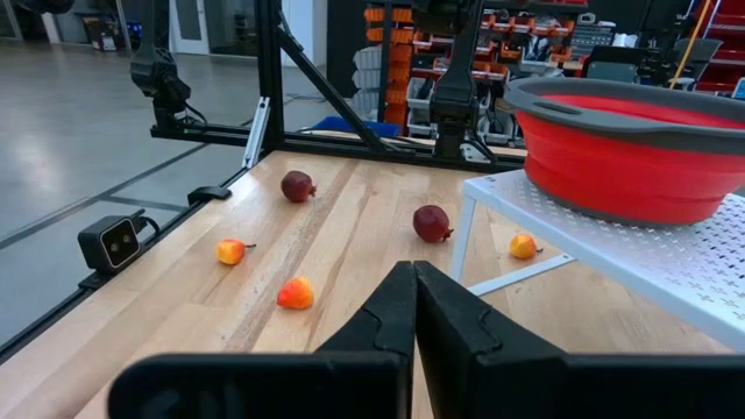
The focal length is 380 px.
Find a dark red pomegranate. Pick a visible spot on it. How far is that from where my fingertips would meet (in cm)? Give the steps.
Where the fingertips would meet: pixel (410, 277), depth ≈ 10.9 cm
Dark red pomegranate: pixel (433, 228), depth ≈ 48.4 cm
Ahead = object depth − fingertip depth = 48.4 − 10.9 = 37.5 cm
Right of the fingertips ≈ 6.6 cm
Down from the fingertips ≈ 0.2 cm
Distance = √(ahead² + right² + down²) = √(37.5² + 6.6² + 0.2²) = 38.1 cm
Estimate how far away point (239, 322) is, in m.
0.352
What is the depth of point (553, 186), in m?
0.289
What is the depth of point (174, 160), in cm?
288.9
